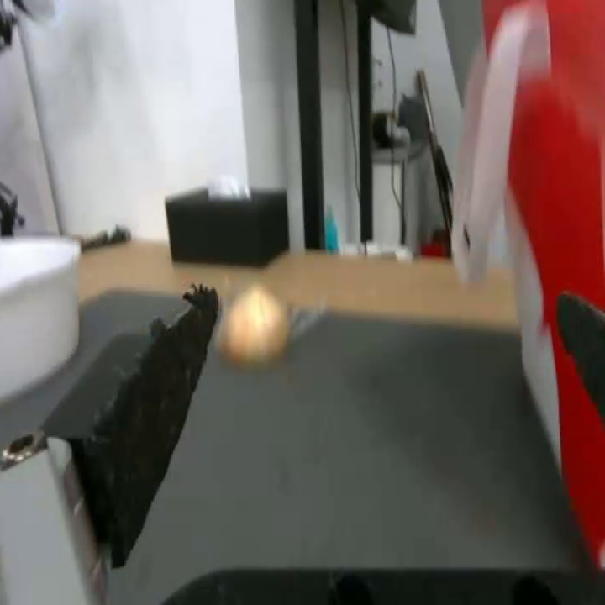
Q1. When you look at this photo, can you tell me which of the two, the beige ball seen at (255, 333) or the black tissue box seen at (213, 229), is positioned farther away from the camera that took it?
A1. The farther one is the black tissue box.

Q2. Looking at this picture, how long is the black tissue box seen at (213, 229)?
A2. Best guess, 0.225 m.

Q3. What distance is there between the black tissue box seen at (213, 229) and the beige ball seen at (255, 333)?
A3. ~0.359 m

